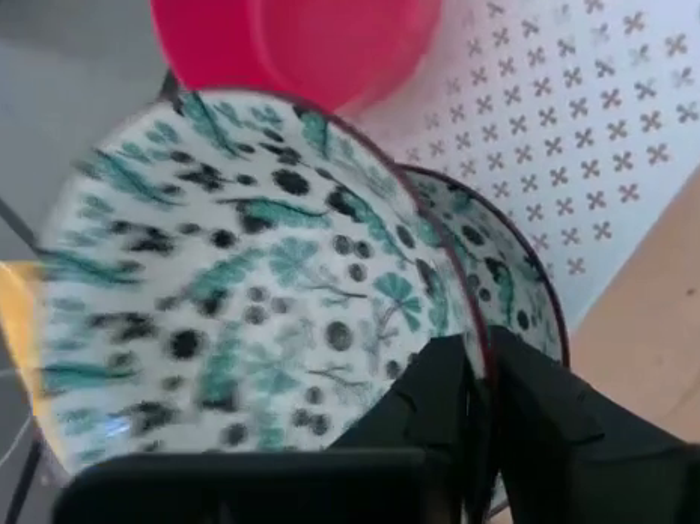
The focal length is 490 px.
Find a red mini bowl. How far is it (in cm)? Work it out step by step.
Position in the image: (322, 41)
Endpoints: (161, 46), (428, 46)
Span in pixels = 428 − 161 = 267 px
Physical span ≈ 11.5 cm
Distance = focal length × physical span ÷ span in pixels = 490 × 11.5 ÷ 267 = 21.1 cm
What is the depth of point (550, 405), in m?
0.069
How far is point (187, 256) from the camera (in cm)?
15.8
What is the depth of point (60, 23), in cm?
179.9
